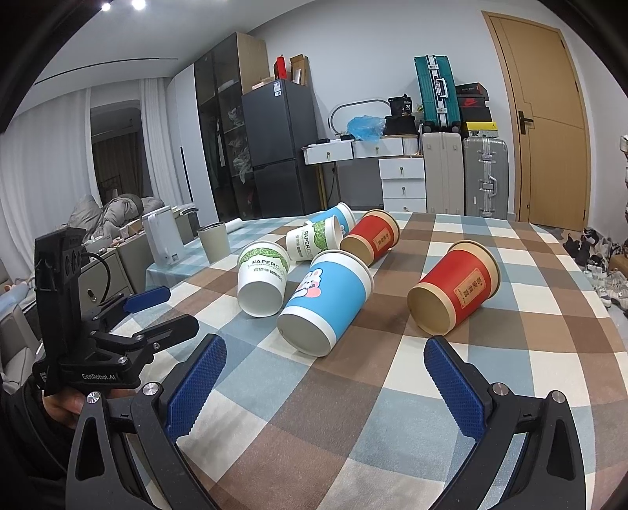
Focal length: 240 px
Prompt: Tell me how far it is between pixel (284, 159) and pixel (141, 175). [metres]
Response: 3.31 m

Prompt: In terms of distance to the camera, which is greater: pixel (234, 86) or pixel (283, 448)?
Response: Pixel (234, 86)

Prompt: What's the camera's distance to pixel (446, 259), in metres?
Response: 0.24 m

Prompt: I'd like the distance from the camera to pixel (218, 158). [metres]
Response: 2.71 m

Prompt: For this image, determine the depth of pixel (374, 179). [metres]
Response: 2.28 m

